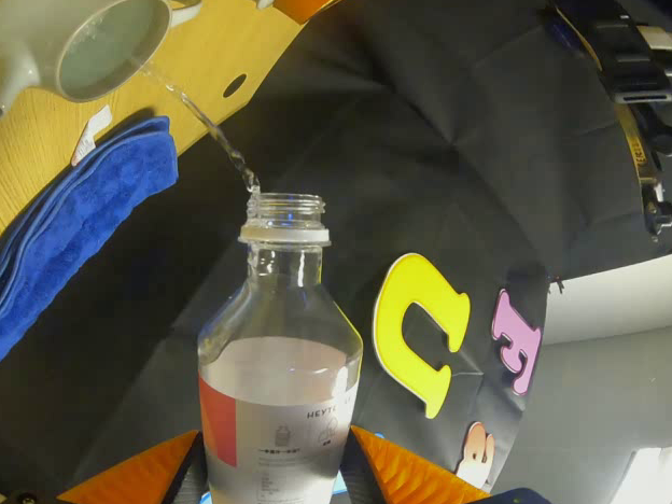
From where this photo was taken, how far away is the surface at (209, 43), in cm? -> 26.6 cm
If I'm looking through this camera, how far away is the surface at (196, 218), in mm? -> 482 mm
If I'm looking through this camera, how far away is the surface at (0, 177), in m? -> 0.130 m
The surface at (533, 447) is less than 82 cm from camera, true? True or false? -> false
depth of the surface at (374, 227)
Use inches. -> 27.6 in
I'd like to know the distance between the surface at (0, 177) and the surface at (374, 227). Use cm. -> 63.3 cm
